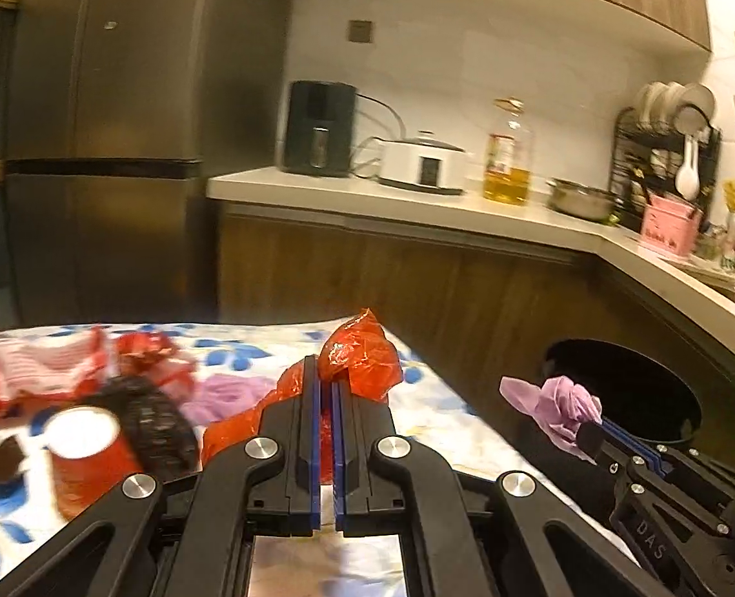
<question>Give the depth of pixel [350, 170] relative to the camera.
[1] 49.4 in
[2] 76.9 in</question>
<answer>1</answer>
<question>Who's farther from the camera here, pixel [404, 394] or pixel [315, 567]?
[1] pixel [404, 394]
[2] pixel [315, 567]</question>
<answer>1</answer>
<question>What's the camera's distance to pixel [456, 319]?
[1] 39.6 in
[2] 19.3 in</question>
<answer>1</answer>
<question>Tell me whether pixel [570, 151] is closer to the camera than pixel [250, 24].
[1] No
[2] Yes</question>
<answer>1</answer>
